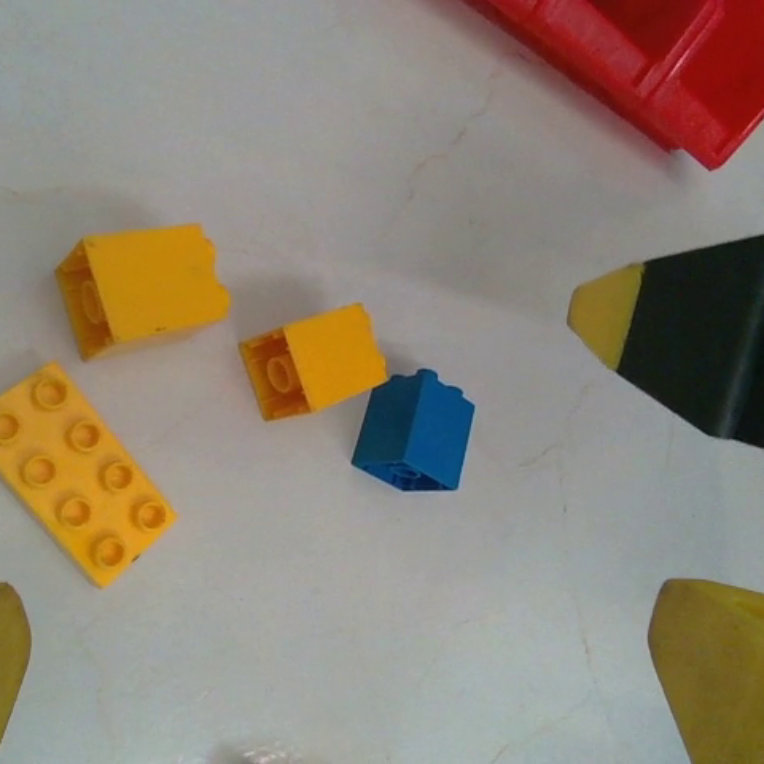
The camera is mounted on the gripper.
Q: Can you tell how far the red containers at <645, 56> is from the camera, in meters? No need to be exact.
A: 0.39 meters, roughly.
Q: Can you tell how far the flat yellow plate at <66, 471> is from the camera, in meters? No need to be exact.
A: 0.18 meters, roughly.
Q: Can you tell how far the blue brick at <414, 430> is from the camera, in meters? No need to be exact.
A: 0.24 meters, roughly.
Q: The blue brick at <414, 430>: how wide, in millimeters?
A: About 43 millimeters, judging by the image.
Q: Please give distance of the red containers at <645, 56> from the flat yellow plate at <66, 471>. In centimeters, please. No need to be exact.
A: Looks like 42 centimeters.
